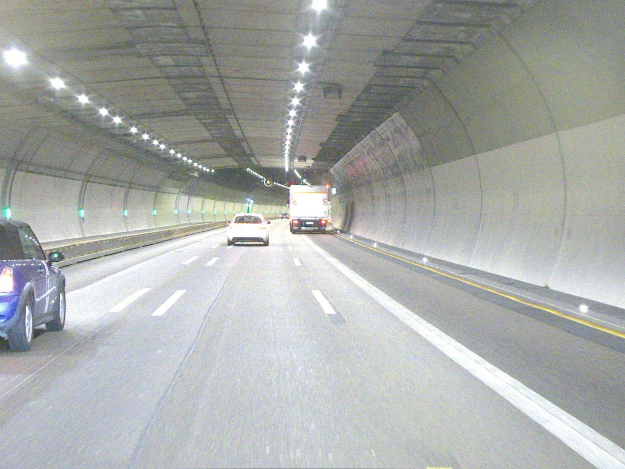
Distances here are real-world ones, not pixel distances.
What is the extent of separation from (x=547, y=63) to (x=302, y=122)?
32.8m

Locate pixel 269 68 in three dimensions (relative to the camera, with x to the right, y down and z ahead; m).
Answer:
(-1.13, -4.36, 35.40)

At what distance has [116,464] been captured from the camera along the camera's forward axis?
811cm

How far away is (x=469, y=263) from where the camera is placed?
119 feet

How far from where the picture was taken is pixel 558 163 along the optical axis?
26.8 metres

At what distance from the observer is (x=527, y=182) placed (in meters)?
30.2

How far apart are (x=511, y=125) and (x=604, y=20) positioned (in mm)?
10819

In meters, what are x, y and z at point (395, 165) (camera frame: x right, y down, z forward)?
(3.87, -3.16, 62.24)

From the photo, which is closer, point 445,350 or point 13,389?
point 13,389

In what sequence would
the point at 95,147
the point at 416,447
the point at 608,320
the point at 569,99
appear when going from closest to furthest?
the point at 416,447 < the point at 608,320 < the point at 569,99 < the point at 95,147

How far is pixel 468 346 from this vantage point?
599 inches

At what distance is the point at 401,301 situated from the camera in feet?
73.8

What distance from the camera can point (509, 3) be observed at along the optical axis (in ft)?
74.1

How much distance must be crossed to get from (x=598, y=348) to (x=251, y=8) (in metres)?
12.0

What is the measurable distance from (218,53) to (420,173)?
21232 millimetres

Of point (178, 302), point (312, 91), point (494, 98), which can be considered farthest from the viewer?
point (312, 91)

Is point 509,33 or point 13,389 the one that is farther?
point 509,33

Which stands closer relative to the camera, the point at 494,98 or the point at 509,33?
the point at 509,33

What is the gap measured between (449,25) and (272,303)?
289 inches

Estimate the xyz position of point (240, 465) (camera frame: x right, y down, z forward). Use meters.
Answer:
(-0.44, 1.39, 8.08)

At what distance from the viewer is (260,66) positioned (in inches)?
1378

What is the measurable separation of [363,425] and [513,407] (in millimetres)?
1628

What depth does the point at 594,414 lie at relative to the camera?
33.5ft
